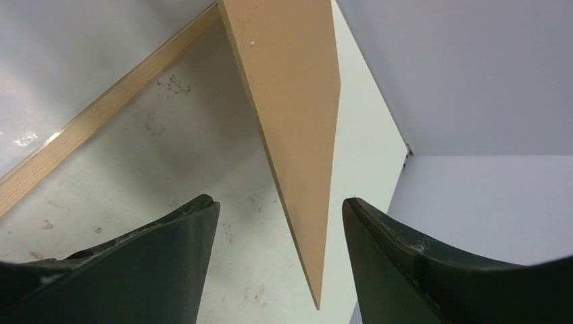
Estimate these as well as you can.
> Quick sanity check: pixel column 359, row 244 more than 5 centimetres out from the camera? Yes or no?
yes
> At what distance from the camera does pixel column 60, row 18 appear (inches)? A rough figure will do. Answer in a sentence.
From where the picture was taken, pixel column 60, row 18 is about 10 inches away.
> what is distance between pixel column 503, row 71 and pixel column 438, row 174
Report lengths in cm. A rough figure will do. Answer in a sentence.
The segment joining pixel column 503, row 71 and pixel column 438, row 174 has a length of 28 centimetres.
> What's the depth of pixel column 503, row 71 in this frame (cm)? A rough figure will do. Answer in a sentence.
The range from the camera to pixel column 503, row 71 is 52 centimetres.
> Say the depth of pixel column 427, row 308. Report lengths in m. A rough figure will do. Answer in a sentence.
From where the picture was taken, pixel column 427, row 308 is about 0.06 metres away.
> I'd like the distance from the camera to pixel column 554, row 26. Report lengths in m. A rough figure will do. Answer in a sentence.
Pixel column 554, row 26 has a depth from the camera of 0.44 metres.
